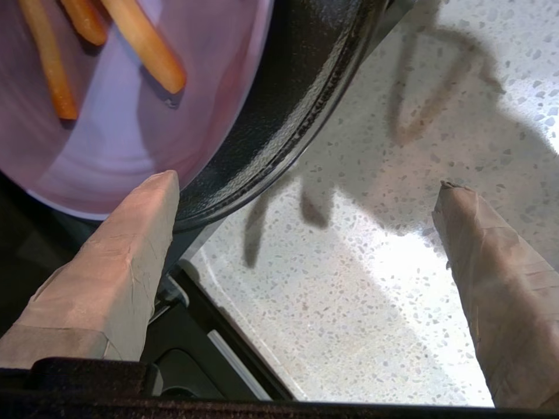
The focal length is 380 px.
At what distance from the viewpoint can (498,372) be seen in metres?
0.087

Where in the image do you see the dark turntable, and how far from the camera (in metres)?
(295, 105), 0.130 metres

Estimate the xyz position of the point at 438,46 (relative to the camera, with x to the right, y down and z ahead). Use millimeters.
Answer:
(69, -72, 165)

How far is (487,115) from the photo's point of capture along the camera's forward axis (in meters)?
0.166

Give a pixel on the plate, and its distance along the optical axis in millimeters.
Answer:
(120, 134), 175 millimeters

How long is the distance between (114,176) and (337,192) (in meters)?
0.115

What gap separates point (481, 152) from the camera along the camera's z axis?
172 millimetres

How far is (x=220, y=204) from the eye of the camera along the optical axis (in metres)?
0.155

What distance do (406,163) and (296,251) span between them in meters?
0.086

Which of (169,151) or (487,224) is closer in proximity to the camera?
(487,224)

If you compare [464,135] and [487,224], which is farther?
[464,135]

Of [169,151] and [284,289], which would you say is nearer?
[169,151]

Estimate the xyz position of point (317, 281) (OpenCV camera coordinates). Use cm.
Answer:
(2.4, 4.5, 23.5)

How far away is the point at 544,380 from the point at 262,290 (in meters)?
0.198

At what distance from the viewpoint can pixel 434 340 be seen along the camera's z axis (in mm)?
213

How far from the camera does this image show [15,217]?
0.220 m

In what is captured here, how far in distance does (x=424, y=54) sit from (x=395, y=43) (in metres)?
0.014

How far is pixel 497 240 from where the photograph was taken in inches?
3.71

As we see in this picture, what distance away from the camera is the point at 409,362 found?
0.741ft
